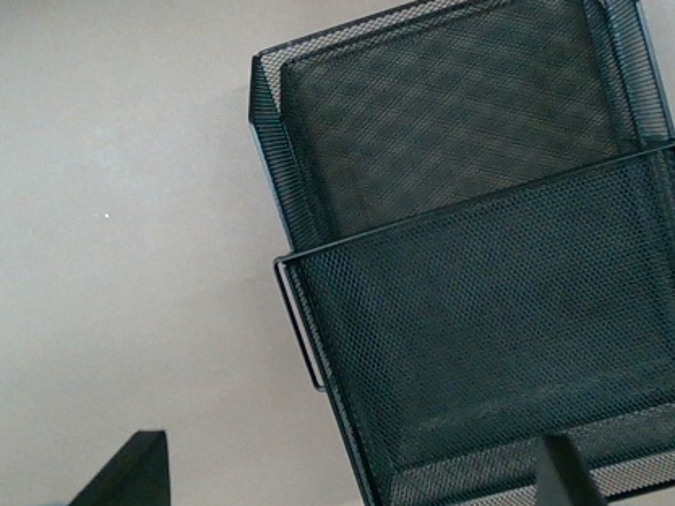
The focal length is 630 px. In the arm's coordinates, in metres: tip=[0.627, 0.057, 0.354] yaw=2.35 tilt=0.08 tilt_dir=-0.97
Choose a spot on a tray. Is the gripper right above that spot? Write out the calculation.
Tray: pixel (524, 300)
Going straight down, the gripper lands at: (415, 249)
Offset right in the picture ≈ 0.089 m
Offset up in the picture ≈ -0.043 m
Picture right, in the arm's axes = (cos(yaw), sin(yaw)) = (cos(2.35), sin(2.35)) = (-0.703, 0.711)
Picture up, in the arm's axes = (-sin(yaw), cos(yaw)) = (-0.711, -0.703)
Move = offset right × picture right + offset up × picture up = 0.089 × (-0.703, 0.711) + (-0.043) × (-0.711, -0.703) = (-0.032, 0.094) m
New position = tip + move = (0.627, 0.057) + (-0.032, 0.094) = (0.595, 0.151) m
Distance to move = √((-0.032)² + 0.094²) = 0.099 m
Lined up (within 0.02 m)? 0.099 ≥ 0.02, so no
